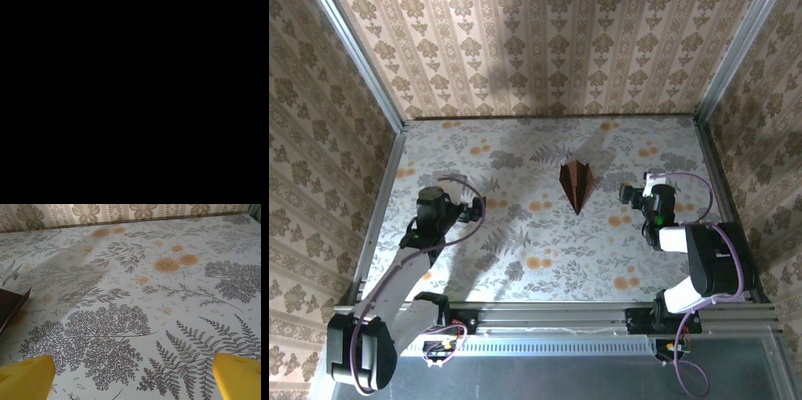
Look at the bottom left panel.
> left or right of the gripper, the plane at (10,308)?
left
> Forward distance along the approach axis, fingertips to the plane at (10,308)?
~4.7 inches
